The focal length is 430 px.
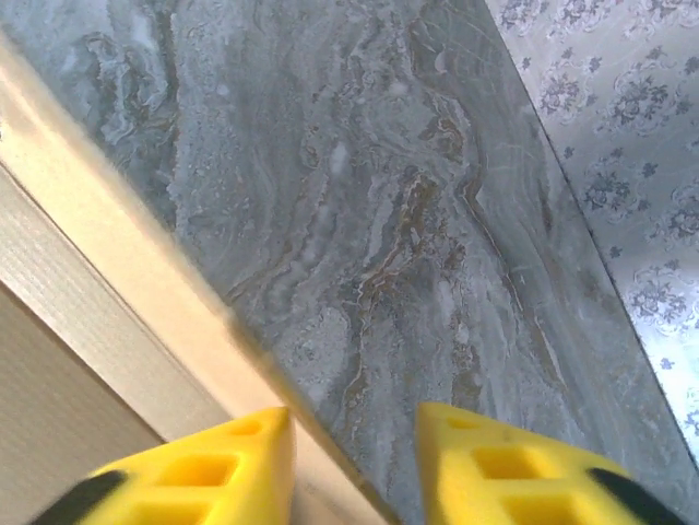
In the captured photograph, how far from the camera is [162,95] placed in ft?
1.138

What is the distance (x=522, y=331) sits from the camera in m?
0.385

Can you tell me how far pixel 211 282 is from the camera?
0.313 meters

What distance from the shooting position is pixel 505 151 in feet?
1.469

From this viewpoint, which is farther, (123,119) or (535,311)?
(535,311)

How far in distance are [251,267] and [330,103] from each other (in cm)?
17.7

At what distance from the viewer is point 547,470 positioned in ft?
0.208

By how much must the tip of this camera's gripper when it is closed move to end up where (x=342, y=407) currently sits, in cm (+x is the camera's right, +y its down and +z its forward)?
(-0.7, 7.1, 22.1)

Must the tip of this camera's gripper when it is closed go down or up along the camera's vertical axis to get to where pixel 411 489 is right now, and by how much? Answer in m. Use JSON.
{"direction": "down", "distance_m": 0.131}

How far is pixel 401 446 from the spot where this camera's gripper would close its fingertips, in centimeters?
25.1

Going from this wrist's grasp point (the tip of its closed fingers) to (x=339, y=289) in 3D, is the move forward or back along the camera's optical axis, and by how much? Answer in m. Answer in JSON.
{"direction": "forward", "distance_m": 0.249}

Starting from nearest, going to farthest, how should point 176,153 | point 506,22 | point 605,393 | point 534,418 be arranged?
point 176,153, point 534,418, point 605,393, point 506,22

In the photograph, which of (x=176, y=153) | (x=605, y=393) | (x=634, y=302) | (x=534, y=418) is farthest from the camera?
(x=634, y=302)

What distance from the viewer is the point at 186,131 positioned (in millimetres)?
344

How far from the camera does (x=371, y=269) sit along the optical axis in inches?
14.06

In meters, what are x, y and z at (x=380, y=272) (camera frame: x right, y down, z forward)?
(0.025, 0.008, 0.359)

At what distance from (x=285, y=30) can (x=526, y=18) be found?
10.61 inches

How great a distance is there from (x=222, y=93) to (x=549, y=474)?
1.237 ft

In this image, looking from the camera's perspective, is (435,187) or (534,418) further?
(435,187)

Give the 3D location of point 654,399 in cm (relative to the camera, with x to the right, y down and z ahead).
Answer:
(29.3, 13.2, 40.7)

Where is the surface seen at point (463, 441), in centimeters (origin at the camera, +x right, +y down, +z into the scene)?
(2.0, 3.1, 7.5)

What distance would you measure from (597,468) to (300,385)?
0.264m

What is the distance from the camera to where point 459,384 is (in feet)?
1.146

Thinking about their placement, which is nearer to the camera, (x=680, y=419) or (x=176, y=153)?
(x=176, y=153)

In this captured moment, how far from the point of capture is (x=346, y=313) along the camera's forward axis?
33.8 centimetres

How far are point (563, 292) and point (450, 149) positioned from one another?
0.178 meters

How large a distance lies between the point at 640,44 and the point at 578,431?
34.4cm
